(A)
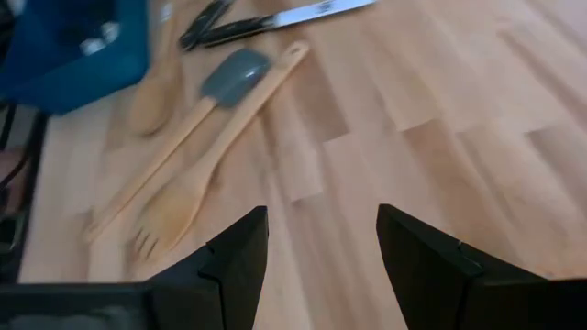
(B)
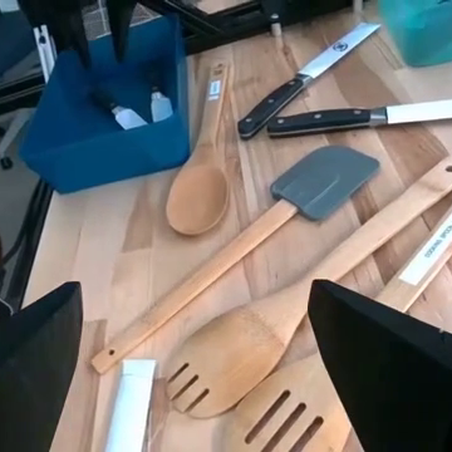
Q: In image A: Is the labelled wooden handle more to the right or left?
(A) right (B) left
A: B
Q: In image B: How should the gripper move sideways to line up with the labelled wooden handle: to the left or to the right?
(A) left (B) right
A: B
